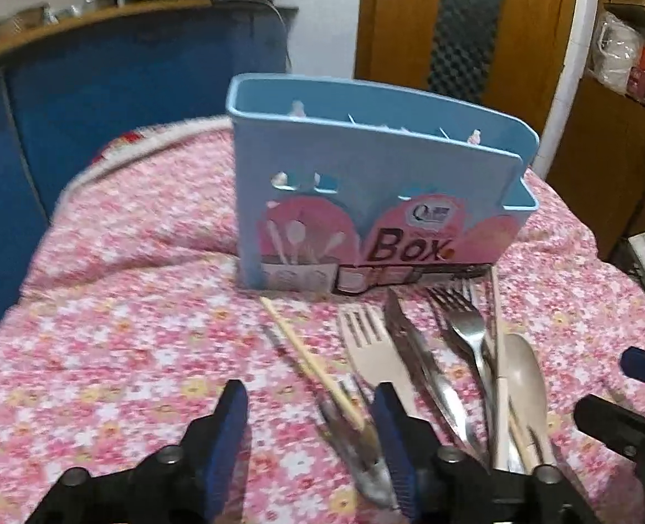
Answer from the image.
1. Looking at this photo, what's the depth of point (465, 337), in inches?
6.7 in
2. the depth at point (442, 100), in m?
0.190 m
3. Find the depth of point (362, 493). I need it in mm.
119 mm
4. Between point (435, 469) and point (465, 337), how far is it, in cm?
11.4 cm
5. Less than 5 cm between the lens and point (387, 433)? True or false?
false
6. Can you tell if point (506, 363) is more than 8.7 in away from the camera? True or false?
false
